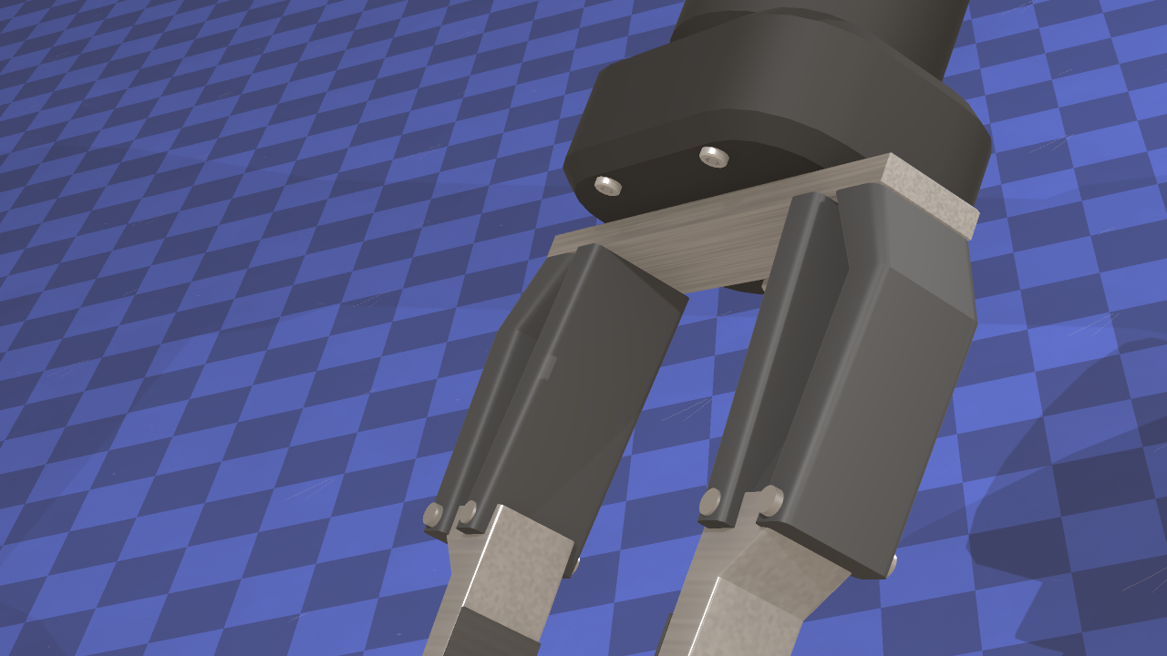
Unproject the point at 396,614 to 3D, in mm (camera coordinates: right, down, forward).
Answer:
(-74, 114, 876)

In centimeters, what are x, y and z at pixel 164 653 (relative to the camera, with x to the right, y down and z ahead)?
(-17.1, 13.3, 90.1)

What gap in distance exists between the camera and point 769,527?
13.05 inches

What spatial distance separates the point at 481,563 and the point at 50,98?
48.80 inches

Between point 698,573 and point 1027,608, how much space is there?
0.448 metres

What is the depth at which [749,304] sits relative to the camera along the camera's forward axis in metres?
1.008

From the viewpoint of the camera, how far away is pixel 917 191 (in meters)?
0.352

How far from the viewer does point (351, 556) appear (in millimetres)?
923

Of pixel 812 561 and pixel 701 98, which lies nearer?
pixel 812 561

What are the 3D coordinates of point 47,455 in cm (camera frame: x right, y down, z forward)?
(-26.4, 6.3, 108.7)

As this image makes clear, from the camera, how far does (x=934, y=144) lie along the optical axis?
37.3 centimetres

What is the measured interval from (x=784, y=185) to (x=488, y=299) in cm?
72.3

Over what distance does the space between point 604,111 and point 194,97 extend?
1117 mm

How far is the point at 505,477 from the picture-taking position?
1.339ft

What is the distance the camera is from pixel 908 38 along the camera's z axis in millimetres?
390

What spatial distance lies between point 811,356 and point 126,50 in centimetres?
133.3

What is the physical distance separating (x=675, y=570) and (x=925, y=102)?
0.490m

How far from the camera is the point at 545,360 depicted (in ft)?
1.354

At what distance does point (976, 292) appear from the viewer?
0.957 metres

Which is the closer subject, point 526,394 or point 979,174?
point 979,174

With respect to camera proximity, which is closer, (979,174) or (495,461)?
(979,174)

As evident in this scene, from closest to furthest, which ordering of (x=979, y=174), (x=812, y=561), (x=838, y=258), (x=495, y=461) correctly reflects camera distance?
(x=812, y=561) → (x=838, y=258) → (x=979, y=174) → (x=495, y=461)

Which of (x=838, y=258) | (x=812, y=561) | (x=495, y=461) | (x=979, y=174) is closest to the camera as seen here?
(x=812, y=561)
